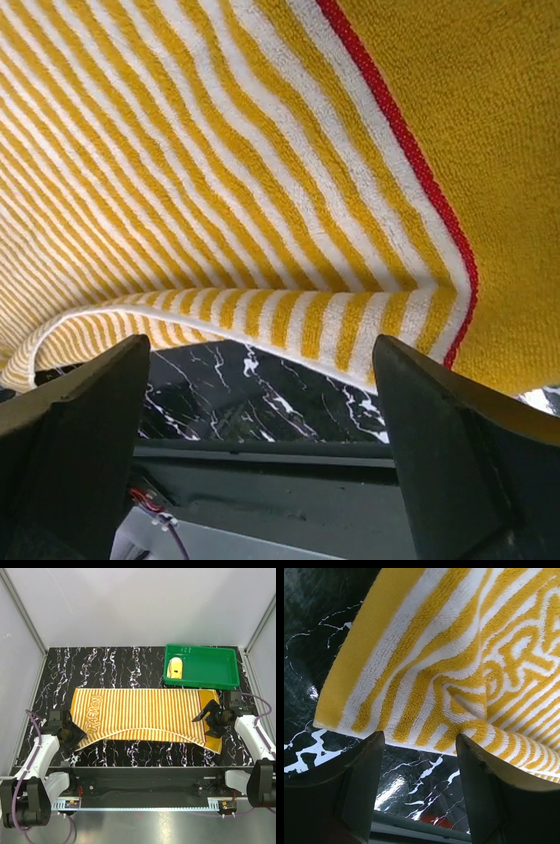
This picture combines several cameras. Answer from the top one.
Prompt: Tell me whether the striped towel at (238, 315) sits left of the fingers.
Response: yes

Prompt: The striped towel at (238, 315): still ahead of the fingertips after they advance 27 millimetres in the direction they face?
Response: yes

